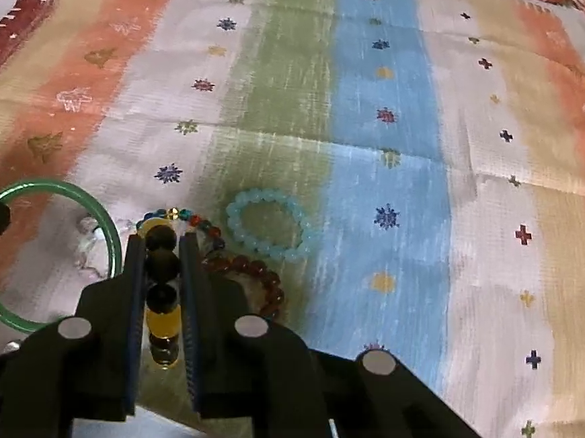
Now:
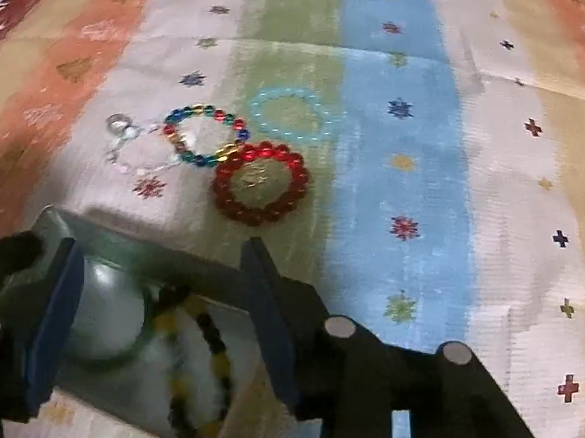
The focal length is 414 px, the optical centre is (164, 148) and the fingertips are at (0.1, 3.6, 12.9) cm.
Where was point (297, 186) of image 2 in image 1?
[270, 309]
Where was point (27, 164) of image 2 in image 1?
out of view
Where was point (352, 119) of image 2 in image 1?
[334, 231]
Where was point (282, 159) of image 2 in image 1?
[257, 277]
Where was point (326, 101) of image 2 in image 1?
[309, 210]
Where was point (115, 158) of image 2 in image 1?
[83, 264]
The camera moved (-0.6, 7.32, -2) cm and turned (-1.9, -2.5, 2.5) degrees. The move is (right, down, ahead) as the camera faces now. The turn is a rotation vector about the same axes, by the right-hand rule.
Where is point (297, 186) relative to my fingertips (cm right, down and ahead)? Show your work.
In image 1: (270, 309)
Lens distortion: too large to triangulate
Depth ≈ 28.9 cm
Right of the camera ≈ 9.7 cm
Down from the camera ≈ 2.7 cm
From the fingertips = (right, down, depth) − fingertips = (9.7, 2.7, 28.9) − (0.1, 3.6, 12.9) = (9.6, -0.9, 16.0) cm
Would the fingertips close on that exact spot? no
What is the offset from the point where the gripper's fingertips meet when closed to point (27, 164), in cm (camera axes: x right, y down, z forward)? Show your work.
In image 1: out of view, so can't triangulate
Depth ≈ 34.5 cm
Right of the camera ≈ -11.8 cm
Down from the camera ≈ 1.3 cm
From the fingertips = (right, down, depth) − fingertips = (-11.8, 1.3, 34.5) − (0.1, 3.6, 12.9) = (-11.9, -2.3, 21.6) cm
Would the fingertips close on that exact spot? no
